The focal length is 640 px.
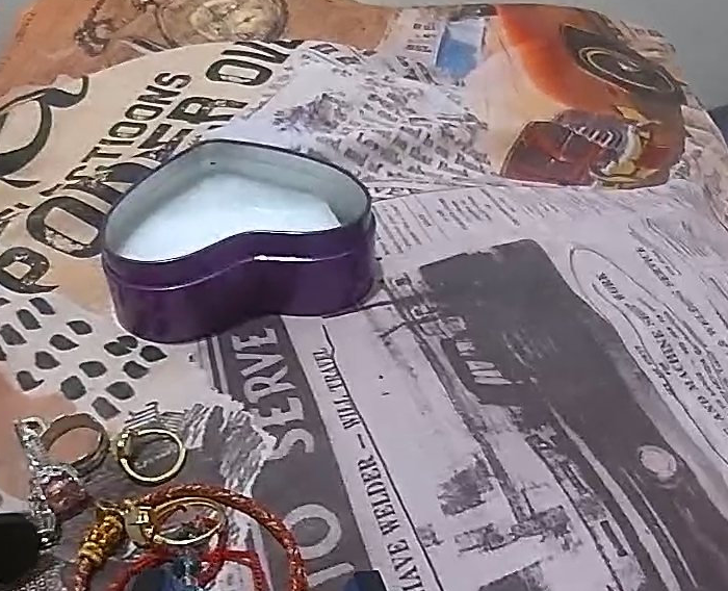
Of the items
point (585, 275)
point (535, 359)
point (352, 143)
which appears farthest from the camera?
point (352, 143)

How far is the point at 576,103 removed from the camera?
1.789ft

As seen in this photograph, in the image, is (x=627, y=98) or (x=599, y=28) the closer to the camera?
(x=627, y=98)

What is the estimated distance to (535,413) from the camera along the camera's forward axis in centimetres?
18.4

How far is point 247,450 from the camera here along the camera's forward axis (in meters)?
0.171

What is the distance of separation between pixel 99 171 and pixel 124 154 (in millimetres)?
43

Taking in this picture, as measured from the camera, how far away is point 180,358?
20.9 cm

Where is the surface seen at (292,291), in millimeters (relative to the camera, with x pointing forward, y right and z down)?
(225, -25, -1)

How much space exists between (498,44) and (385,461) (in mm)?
604

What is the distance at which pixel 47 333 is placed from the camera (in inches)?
8.44

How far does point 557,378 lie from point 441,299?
56 mm

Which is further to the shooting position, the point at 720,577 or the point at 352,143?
the point at 352,143

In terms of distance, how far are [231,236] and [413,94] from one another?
21.8cm

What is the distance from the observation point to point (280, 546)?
14.6cm

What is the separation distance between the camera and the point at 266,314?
23.0cm

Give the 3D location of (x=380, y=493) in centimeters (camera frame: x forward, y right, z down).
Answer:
(15.8, 0.5, 5.0)

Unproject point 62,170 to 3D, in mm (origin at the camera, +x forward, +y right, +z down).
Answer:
(319, -158, -74)

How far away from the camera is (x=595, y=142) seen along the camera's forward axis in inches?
15.47

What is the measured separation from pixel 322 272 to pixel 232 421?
0.216ft

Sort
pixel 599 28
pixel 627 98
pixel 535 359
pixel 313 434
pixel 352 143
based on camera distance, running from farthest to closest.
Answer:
1. pixel 599 28
2. pixel 627 98
3. pixel 352 143
4. pixel 535 359
5. pixel 313 434

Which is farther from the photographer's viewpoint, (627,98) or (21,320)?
(627,98)

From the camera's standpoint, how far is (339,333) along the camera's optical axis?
0.219m

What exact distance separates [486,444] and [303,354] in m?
0.068
